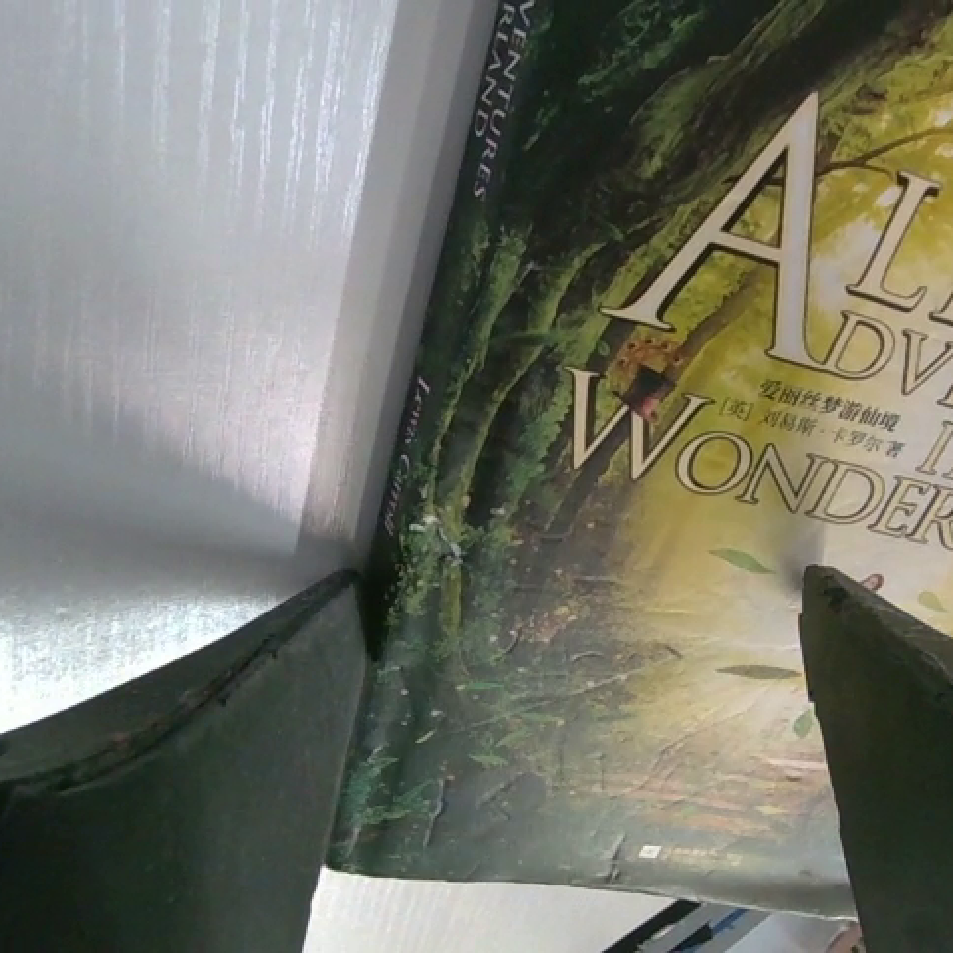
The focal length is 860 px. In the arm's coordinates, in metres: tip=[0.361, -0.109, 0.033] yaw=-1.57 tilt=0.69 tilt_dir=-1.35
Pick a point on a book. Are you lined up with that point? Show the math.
Book: pixel (922, 302)
Going straight down, the gripper lands at: (580, 581)
Gap right in the picture ≈ 0.046 m
Gap up in the picture ≈ 0.049 m
Picture right, in the arm's axes = (cos(yaw), sin(yaw)) = (cos(-1.57), sin(-1.57)) = (0.001, -1.000)
Picture up, in the arm's axes = (-sin(yaw), cos(yaw)) = (1.000, 0.001)
Move = gap right × picture right + gap up × picture up = 0.046 × (0.001, -1.000) + 0.049 × (1.000, 0.001) = (0.049, -0.046) m
New position = tip + move = (0.361, -0.109) + (0.049, -0.046) = (0.410, -0.155) m
Length of the move = √(0.049² + (-0.046)²) = 0.067 m
Lined up (within 0.02 m)? 0.067 ≥ 0.02, so no
